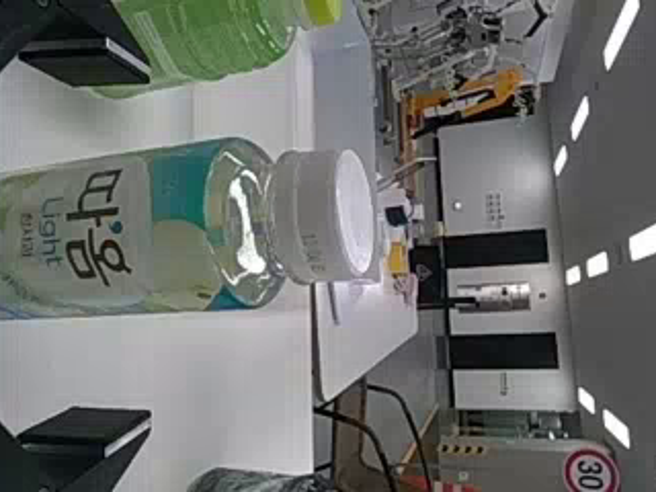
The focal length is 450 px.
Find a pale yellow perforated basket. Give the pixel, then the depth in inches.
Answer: Not found.
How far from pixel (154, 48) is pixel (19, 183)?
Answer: 3.7 inches.
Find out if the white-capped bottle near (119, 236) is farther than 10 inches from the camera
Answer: No.
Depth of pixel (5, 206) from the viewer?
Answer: 5.7 inches.
